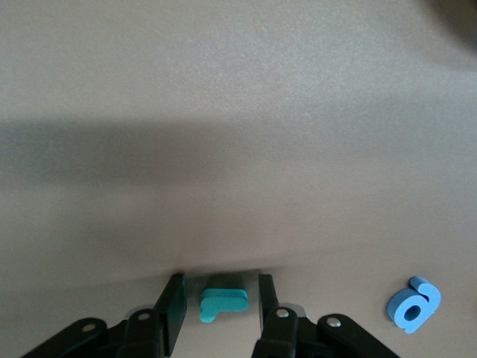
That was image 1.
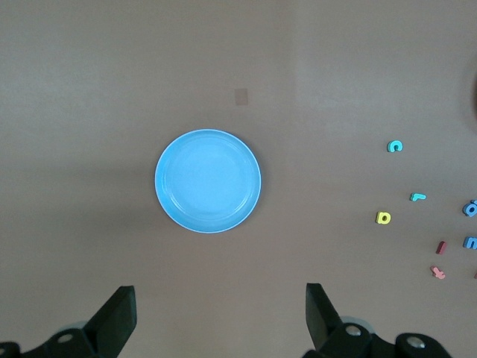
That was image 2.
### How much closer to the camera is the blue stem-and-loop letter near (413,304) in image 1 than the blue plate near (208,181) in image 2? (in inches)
15.2 inches

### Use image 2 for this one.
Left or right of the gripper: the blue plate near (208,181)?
left

